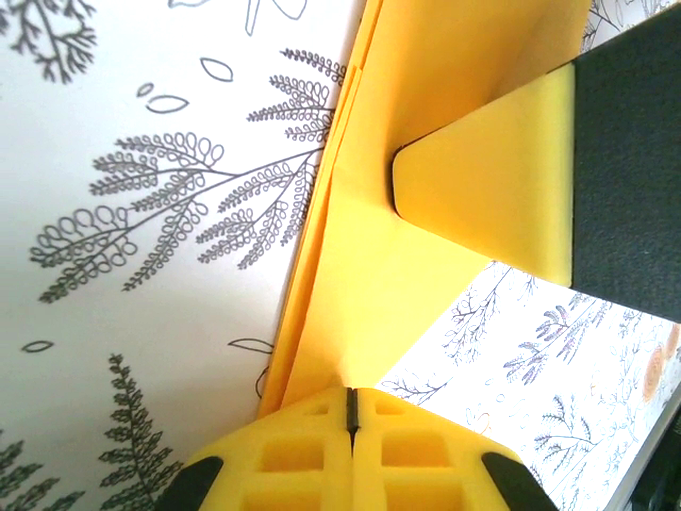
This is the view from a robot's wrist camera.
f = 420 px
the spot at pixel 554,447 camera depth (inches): 7.2
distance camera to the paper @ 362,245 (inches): 3.6
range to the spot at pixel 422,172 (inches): 3.3
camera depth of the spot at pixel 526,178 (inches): 2.7
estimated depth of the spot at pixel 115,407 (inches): 2.6
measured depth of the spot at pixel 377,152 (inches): 3.5
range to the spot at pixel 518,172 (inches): 2.7
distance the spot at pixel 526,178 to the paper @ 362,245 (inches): 1.4
